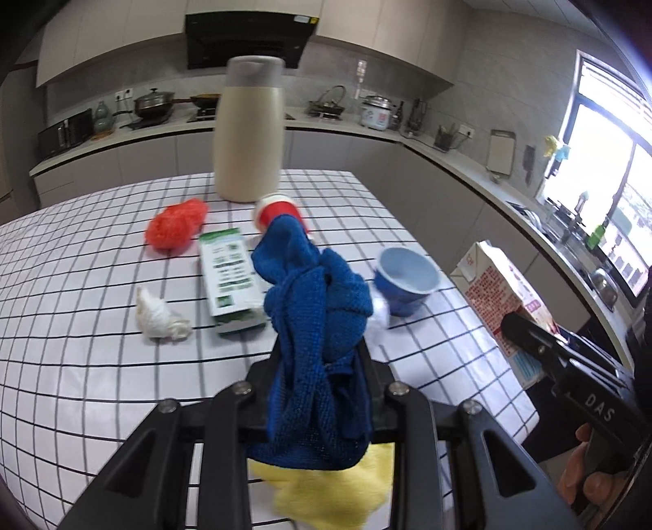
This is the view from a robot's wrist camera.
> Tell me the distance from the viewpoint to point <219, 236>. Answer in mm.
Roughly 281 mm from the viewpoint.
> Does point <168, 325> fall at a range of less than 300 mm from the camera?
yes
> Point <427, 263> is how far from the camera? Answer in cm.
It's 30 cm away.
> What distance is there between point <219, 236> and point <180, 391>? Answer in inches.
Just about 7 in.
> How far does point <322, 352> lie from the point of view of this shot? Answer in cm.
About 10 cm.
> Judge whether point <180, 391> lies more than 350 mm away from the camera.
no
